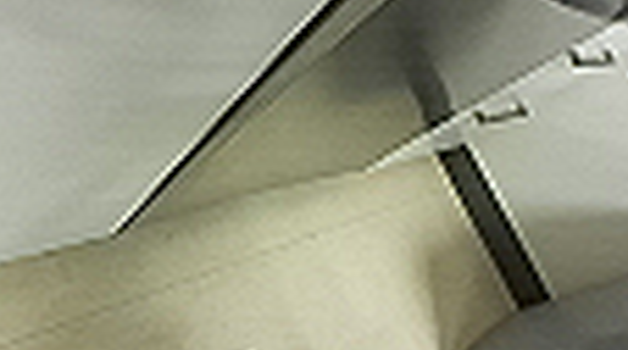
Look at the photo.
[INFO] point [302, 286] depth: 110 centimetres
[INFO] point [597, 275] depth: 138 centimetres
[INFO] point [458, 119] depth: 113 centimetres
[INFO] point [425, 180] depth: 155 centimetres
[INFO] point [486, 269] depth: 155 centimetres
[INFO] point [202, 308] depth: 94 centimetres
